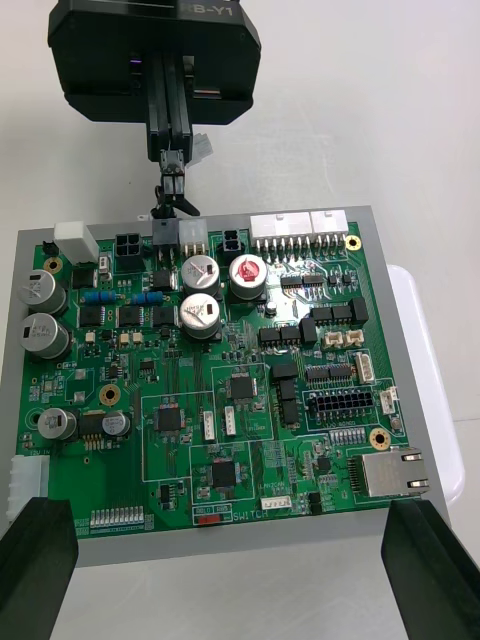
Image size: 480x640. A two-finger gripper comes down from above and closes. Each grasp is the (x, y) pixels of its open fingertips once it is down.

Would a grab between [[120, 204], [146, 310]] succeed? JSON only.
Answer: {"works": true}

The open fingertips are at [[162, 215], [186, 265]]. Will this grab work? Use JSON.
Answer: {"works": false, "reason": "misses"}

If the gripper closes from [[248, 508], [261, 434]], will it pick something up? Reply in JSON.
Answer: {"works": false, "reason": "misses"}

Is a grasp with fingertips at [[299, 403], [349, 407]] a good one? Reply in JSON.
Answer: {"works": false, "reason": "finger_hits_object"}

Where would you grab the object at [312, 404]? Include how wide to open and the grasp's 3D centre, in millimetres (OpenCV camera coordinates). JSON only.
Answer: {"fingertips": [[333, 371], [345, 438]], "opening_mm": 30, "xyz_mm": [46, 37, 174]}

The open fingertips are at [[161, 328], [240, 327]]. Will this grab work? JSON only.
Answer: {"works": true}

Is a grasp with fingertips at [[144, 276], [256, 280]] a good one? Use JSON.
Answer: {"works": false, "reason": "blocked"}

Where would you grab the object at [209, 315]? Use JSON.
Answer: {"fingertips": [[189, 244], [214, 362]]}

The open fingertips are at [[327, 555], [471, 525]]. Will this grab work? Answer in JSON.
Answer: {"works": false, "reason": "misses"}

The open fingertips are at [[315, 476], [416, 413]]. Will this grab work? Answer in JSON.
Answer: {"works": false, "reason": "slips"}

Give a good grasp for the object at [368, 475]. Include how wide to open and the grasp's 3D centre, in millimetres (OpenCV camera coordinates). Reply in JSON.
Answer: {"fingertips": [[375, 424], [396, 521]], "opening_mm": 39, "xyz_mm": [64, 63, 164]}

